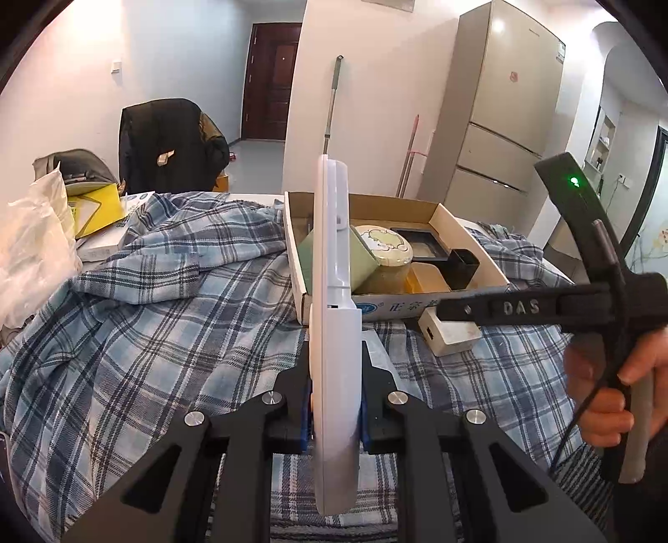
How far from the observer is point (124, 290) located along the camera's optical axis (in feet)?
0.563

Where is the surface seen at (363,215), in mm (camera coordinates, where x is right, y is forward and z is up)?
(42, 356, 95)

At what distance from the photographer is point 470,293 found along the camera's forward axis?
0.230 m

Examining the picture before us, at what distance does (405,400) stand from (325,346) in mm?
33

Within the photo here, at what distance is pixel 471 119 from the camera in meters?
0.917

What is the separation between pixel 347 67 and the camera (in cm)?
113.3

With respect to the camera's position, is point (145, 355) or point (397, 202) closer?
point (145, 355)

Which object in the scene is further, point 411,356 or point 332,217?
point 411,356

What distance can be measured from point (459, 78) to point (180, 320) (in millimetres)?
1636

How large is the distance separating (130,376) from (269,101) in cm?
434.7

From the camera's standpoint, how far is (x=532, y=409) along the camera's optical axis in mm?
169

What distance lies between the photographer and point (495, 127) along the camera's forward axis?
2.985ft

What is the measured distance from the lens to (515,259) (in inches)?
12.74

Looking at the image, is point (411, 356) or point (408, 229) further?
point (408, 229)

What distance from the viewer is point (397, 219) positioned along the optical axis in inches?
14.61

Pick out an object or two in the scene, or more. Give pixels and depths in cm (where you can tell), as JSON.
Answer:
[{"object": "green card", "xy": [362, 263], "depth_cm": 20.0}, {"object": "yellow folder", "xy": [94, 208]}]

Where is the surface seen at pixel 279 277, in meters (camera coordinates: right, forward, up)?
(-0.055, 0.256, 0.005)

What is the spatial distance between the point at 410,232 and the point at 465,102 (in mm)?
1195
